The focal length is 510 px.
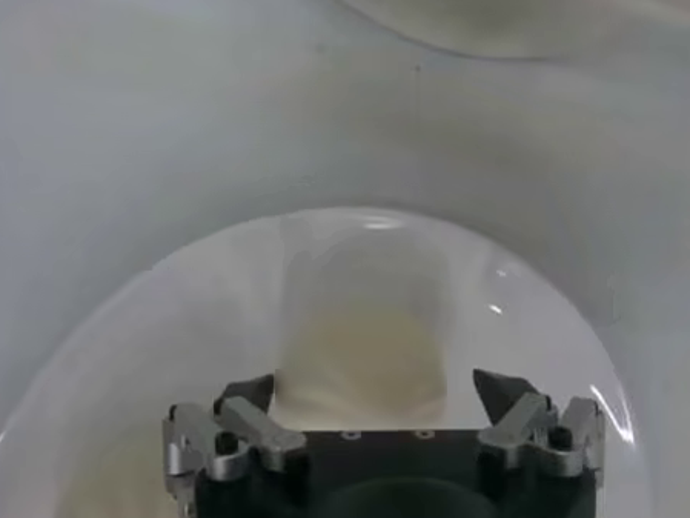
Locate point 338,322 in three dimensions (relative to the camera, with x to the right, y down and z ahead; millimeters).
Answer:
(-3, 30, 244)

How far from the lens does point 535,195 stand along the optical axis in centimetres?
27.3

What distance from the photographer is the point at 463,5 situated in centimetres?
26.7

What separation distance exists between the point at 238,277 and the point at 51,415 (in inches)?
3.71

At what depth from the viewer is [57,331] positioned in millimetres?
226

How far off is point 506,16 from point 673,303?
188 mm

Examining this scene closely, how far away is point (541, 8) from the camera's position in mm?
276

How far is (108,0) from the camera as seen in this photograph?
235mm

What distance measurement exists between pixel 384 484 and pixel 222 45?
0.681 ft

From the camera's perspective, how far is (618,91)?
28.4 centimetres

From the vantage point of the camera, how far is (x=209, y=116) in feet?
0.792

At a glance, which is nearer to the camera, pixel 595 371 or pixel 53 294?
pixel 53 294

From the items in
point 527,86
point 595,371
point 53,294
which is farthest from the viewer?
point 527,86

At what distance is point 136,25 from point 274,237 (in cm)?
12.1

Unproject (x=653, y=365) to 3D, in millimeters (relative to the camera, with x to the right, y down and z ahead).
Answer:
(177, 61, 285)

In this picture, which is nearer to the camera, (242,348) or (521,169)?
(242,348)

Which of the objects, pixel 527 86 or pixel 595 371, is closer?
pixel 595 371

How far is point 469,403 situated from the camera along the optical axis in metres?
0.259

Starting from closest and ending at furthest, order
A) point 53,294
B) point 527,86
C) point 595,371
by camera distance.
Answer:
point 53,294
point 595,371
point 527,86

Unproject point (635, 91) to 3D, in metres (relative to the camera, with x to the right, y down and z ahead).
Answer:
(0.166, -0.096, 0.286)

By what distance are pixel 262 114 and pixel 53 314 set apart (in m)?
0.132

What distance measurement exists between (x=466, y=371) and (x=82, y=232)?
0.636 feet

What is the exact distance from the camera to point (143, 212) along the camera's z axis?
0.235m
